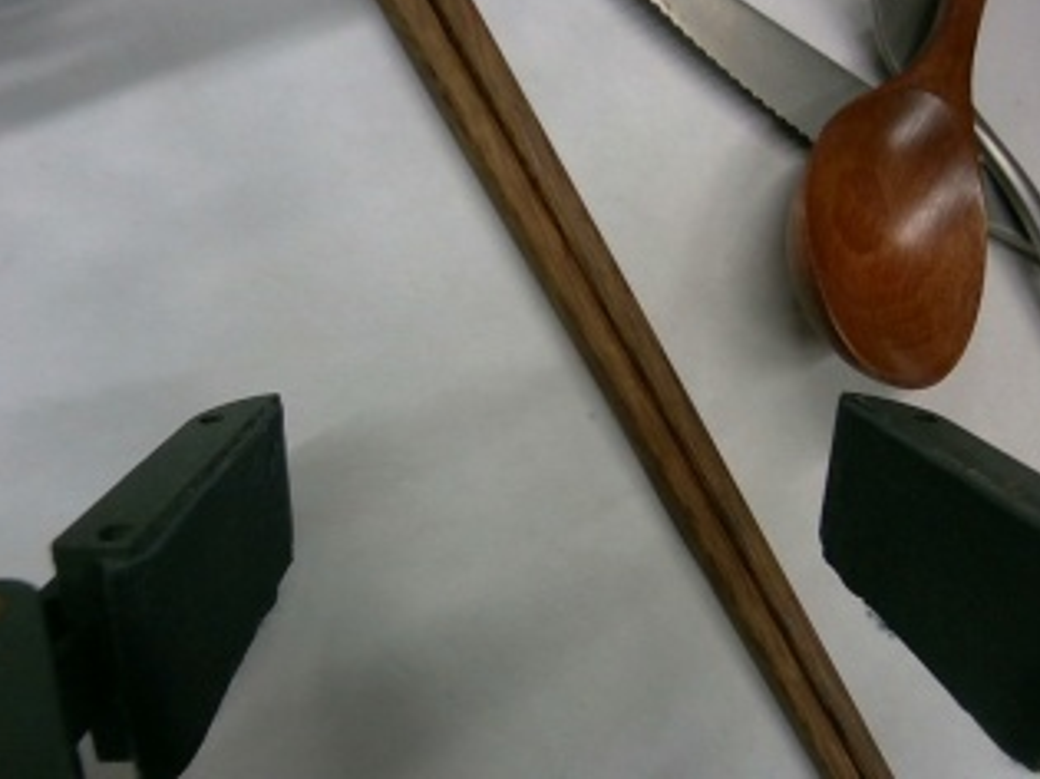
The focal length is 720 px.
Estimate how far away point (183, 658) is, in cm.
6.7
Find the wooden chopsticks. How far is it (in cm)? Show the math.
Position in the image: (612, 341)
Edges: (610, 395), (667, 362)
Size in the image = sqrt((667 - 610)^2 + (395 - 362)^2) = 66 px
True size ≈ 1.2 cm
Distance = focal length * true size / size in the image = 720 * 1.2 / 66 = 13.1 cm
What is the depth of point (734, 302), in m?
0.14
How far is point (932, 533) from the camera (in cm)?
7.9
